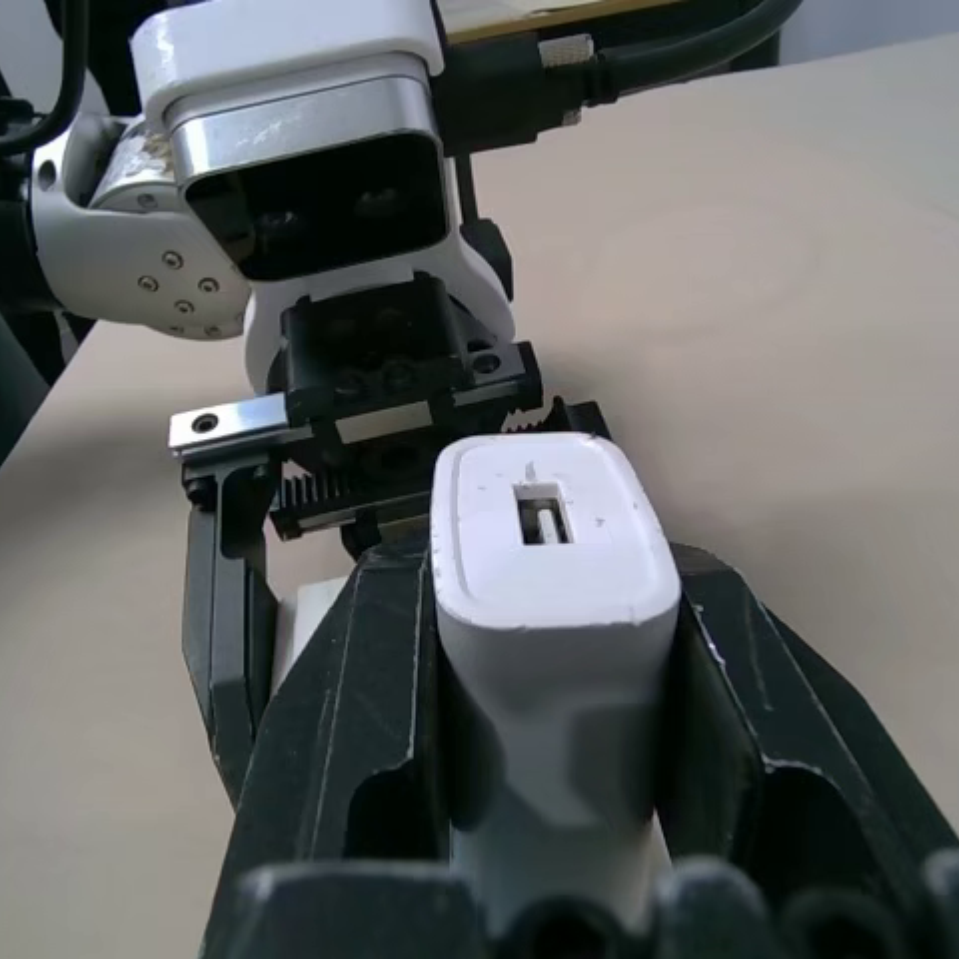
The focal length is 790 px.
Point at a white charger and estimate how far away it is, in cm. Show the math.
Pixel: (554, 574)
Edge pixels: (463, 687), (660, 679)
Size in the image = √((660 - 463)² + (687 - 679)²) = 197 px
Physical size ≈ 1.7 cm
Distance = focal length × physical size / size in the image = 790 × 1.7 / 197 = 6.8 cm
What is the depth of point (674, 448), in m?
0.239
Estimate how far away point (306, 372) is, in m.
0.151
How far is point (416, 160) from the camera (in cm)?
11.5
